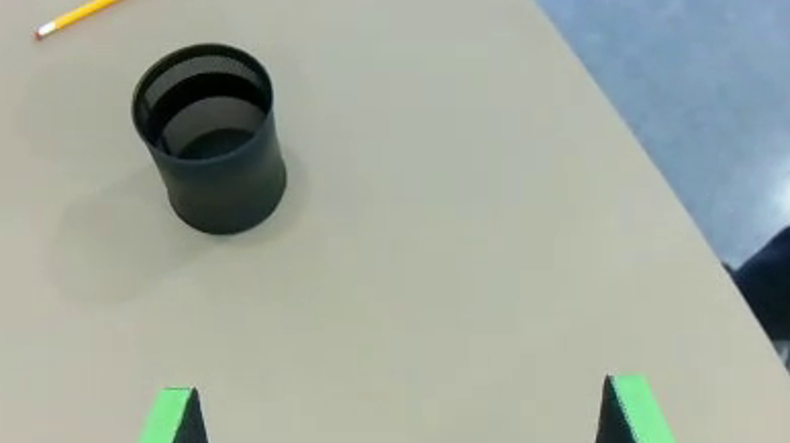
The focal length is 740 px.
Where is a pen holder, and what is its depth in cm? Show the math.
Pixel: (201, 105)
Edges: (179, 52), (257, 222)
Size in pixels = sqrt((257 - 179)^2 + (222 - 52)^2) = 187 px
Physical size: about 12.1 cm
Distance from the camera = focal length * physical size / size in pixels = 740 * 12.1 / 187 = 47.9 cm
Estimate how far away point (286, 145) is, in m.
0.518
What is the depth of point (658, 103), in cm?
173.7
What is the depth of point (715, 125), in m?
1.715
